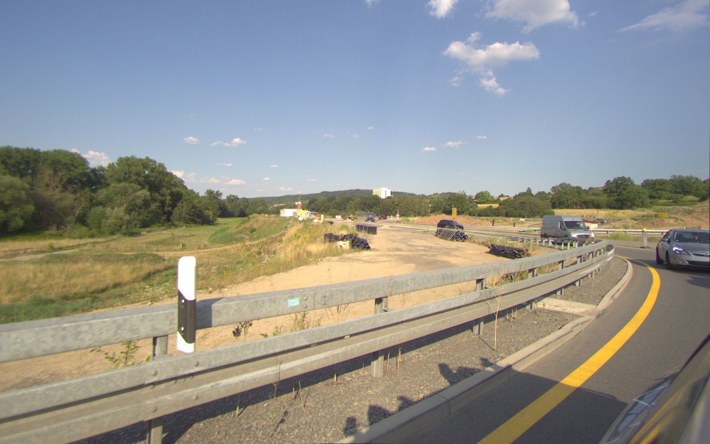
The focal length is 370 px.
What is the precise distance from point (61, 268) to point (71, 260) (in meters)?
5.79

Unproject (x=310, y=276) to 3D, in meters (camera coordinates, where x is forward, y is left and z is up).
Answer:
(14.51, 1.59, -2.22)

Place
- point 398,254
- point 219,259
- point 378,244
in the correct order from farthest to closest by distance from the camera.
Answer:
point 219,259 > point 378,244 > point 398,254

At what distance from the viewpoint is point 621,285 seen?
8.37 m

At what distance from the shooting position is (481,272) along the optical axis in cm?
1637

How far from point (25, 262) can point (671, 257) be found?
261 feet

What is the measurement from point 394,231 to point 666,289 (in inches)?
1785

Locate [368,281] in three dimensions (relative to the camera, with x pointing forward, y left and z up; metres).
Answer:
(13.48, -0.67, -2.23)

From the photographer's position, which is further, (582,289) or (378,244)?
(378,244)

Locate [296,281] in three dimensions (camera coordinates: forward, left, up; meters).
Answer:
(13.21, 1.93, -2.20)

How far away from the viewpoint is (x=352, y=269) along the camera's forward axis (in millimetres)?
16944

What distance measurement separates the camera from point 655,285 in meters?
8.99

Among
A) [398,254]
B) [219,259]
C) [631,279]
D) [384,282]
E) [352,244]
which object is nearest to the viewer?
[631,279]

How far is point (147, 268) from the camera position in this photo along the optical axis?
49.9 m

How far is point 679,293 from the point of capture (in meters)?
8.00

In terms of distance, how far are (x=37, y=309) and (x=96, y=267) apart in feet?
100

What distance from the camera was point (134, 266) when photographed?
54361 mm

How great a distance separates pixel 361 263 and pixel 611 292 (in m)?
13.2

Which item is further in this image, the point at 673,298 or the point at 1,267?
the point at 1,267

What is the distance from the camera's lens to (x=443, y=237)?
1771 inches

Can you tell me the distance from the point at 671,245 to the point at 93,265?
221 ft

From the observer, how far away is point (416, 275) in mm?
15147

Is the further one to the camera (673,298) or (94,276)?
(94,276)
